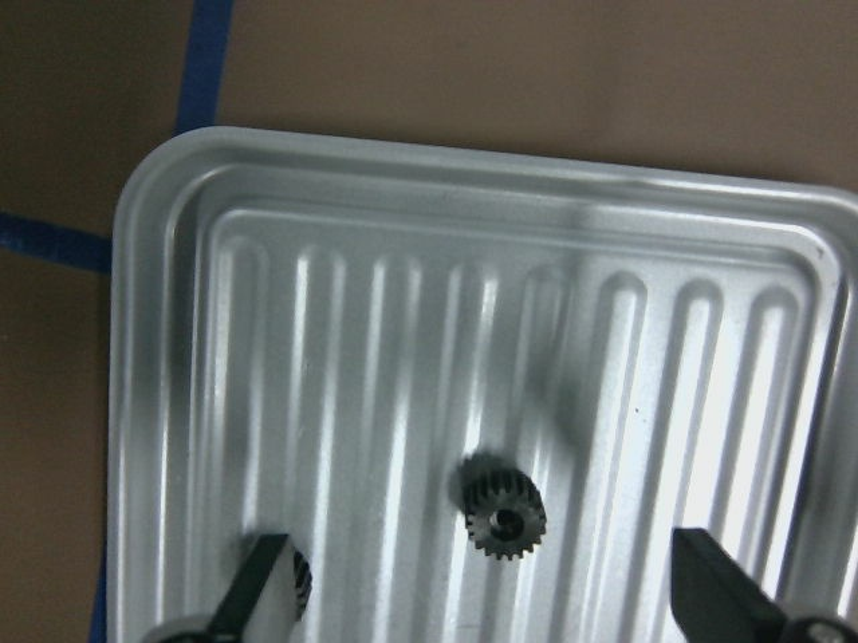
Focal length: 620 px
(1) Tell me the width of the small black toothed bearing gear at (504,512) in the real world. Use meters.
Solution: 0.021 metres
(2) Guess how far the small black toothed bearing gear at (504,512) is from the lens. Use meters.
Solution: 0.170 metres
